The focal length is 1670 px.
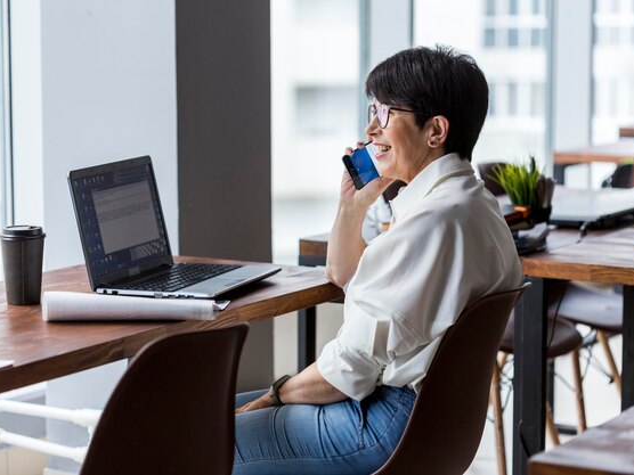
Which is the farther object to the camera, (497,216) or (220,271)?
(220,271)

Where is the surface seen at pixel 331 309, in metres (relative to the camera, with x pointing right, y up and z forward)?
(0.05, -0.26, 6.11)

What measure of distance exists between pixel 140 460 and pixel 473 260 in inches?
29.8

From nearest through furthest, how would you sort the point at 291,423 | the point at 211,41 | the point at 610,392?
the point at 291,423 < the point at 211,41 < the point at 610,392

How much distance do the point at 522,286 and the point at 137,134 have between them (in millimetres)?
2010

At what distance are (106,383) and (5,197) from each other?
0.69 m

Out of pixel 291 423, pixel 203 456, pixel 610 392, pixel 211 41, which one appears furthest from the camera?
pixel 610 392

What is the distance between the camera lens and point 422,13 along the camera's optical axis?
856cm

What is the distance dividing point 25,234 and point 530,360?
4.50 feet

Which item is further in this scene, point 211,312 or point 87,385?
point 87,385

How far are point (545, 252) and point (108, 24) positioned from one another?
143 cm

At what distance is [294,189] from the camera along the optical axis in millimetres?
7347

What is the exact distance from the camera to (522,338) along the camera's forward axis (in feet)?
13.3

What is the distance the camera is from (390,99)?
3151 millimetres

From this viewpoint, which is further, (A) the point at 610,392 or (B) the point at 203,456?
(A) the point at 610,392

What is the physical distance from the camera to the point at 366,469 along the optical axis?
293 cm

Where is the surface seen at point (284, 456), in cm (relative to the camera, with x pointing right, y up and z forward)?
(-6, -39, 299)

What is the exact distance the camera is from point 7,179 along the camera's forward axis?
16.9 ft

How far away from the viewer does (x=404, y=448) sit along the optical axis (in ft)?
9.41

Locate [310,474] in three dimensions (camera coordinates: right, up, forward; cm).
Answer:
(-1, -42, 297)

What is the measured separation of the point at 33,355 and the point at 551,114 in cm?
807

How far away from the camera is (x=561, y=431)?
5.60 meters

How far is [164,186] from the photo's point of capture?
185 inches
